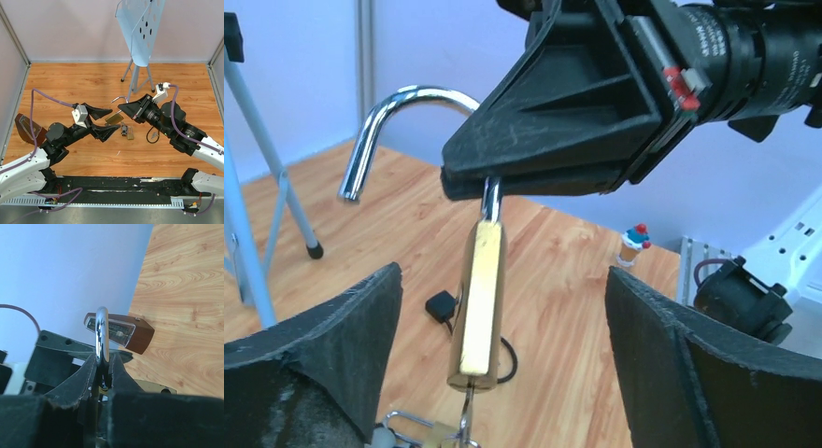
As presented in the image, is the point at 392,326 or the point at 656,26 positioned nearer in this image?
the point at 392,326

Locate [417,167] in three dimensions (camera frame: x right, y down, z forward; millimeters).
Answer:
(-214, -115, 815)

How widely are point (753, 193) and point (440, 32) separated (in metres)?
0.640

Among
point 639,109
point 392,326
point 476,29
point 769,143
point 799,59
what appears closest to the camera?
point 392,326

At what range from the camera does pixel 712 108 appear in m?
0.197

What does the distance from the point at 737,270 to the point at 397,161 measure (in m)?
0.643

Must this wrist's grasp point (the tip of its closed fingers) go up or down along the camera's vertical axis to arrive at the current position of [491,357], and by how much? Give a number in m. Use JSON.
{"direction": "down", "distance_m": 0.020}

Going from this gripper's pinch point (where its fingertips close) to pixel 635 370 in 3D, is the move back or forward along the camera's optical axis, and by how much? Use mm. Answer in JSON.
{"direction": "back", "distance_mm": 33}

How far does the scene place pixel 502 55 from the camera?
29.46 inches

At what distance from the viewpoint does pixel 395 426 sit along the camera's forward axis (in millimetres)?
377

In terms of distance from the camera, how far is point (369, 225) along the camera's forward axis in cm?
62.6

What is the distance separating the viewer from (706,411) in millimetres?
76

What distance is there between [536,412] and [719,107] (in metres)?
0.347

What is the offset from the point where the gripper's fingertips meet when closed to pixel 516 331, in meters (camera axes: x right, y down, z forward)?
(-0.001, 0.116, 0.358)

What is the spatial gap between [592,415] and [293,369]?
1.368 ft

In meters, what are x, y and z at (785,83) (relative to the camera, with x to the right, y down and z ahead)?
(0.132, -0.070, 0.206)

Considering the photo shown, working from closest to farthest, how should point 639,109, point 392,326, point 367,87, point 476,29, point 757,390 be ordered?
point 757,390 < point 392,326 < point 639,109 < point 476,29 < point 367,87

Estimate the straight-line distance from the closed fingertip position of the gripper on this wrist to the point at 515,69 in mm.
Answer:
81

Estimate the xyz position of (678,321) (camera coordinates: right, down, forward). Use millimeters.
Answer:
(36, 23, 96)

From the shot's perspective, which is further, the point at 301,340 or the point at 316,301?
the point at 316,301

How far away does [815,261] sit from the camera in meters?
0.409

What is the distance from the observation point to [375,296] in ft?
0.373

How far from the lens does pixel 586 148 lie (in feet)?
0.497

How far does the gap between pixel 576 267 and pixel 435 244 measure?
22.2 cm

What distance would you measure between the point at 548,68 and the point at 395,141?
83.2cm

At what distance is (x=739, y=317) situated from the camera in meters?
0.422

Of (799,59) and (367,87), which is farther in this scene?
(367,87)
